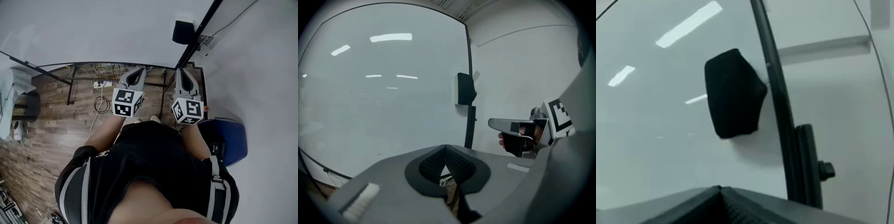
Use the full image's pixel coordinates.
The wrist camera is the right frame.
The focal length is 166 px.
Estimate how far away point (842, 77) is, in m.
0.564
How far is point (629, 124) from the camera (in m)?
0.325
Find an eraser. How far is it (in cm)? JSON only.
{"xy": [733, 93], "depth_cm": 19.1}
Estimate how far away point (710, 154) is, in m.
0.233
